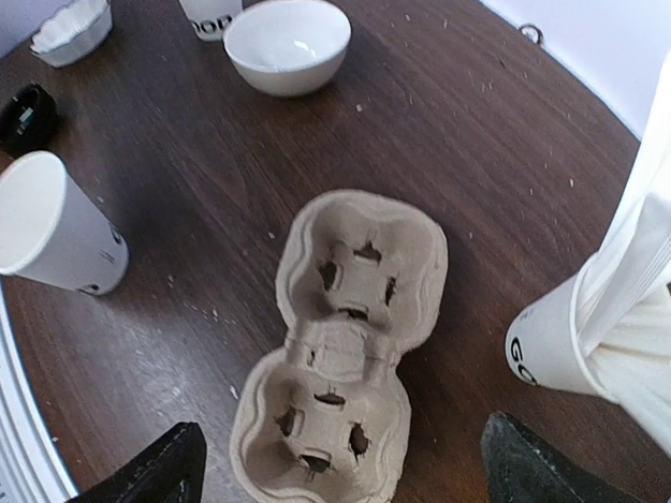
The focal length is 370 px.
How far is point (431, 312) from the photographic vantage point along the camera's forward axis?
22.2cm

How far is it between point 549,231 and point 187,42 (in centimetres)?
45.5

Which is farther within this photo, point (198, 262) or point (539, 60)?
point (539, 60)

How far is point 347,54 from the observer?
1.181 ft

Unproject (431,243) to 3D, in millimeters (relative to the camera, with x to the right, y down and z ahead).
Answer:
(63, -5, 237)

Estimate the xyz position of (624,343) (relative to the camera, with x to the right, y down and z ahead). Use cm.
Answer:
(17.2, 5.6, 16.5)

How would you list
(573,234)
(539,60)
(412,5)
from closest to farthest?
1. (573,234)
2. (539,60)
3. (412,5)

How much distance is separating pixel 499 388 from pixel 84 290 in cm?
33.6

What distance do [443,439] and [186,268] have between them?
0.239 metres

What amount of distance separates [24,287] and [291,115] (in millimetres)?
322

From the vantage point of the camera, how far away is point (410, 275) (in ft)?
0.812

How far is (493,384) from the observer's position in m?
0.247

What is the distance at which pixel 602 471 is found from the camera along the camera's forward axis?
0.215 metres

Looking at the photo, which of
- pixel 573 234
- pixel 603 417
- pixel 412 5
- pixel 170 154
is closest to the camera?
pixel 603 417

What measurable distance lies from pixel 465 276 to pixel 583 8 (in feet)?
1.288

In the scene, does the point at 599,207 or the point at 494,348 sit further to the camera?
the point at 599,207

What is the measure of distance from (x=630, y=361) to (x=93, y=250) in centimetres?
35.4

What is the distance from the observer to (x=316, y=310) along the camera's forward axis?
0.830 ft

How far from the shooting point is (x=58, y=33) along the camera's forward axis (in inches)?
15.14

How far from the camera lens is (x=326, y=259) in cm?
26.7

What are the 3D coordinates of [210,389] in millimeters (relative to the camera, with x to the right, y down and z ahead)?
(-92, 103, 247)

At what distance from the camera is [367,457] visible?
0.673 ft
